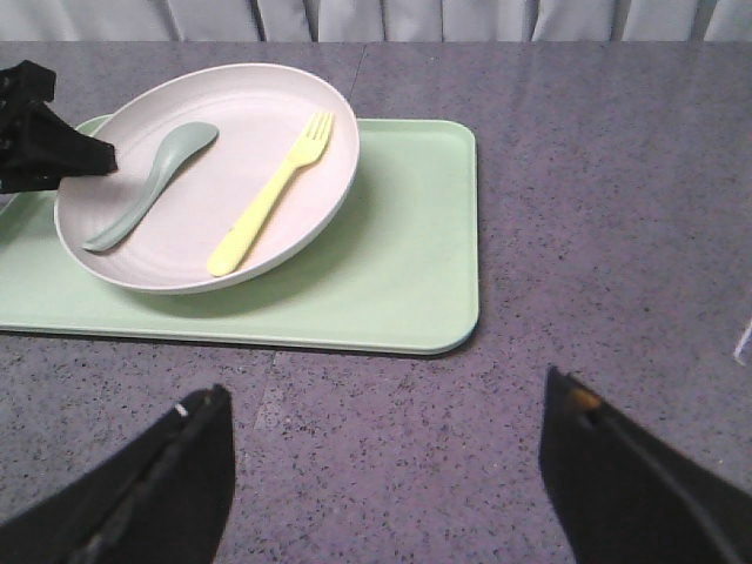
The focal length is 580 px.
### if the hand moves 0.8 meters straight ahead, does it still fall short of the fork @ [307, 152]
no

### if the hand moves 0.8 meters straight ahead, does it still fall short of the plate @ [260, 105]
no

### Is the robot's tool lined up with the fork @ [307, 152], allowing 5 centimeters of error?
no

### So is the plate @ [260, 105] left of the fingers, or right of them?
left

